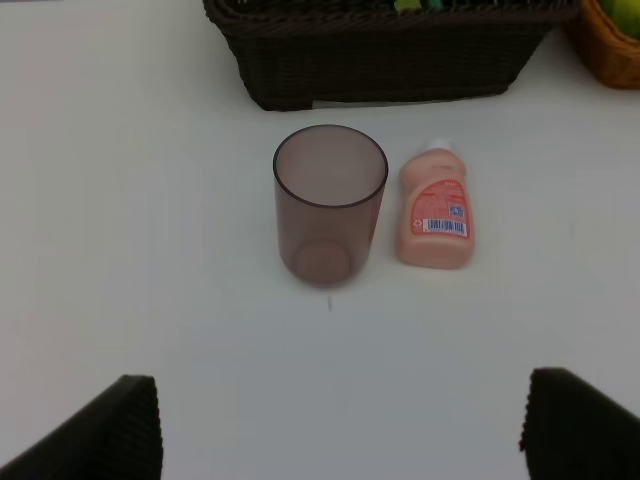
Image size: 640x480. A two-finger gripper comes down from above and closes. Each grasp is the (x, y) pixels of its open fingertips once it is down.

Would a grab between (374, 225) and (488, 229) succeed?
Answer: No

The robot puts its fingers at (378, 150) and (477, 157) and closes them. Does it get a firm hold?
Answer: No

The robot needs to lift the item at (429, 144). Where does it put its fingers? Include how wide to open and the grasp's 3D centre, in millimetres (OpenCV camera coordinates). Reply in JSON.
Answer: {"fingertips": [[387, 175], [483, 237]], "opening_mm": 89, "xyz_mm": [83, -30, 462]}

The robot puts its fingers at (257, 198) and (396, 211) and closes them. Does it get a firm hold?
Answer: Yes

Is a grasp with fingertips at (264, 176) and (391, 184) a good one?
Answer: Yes

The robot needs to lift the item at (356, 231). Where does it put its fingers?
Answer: [[256, 199], [397, 211]]

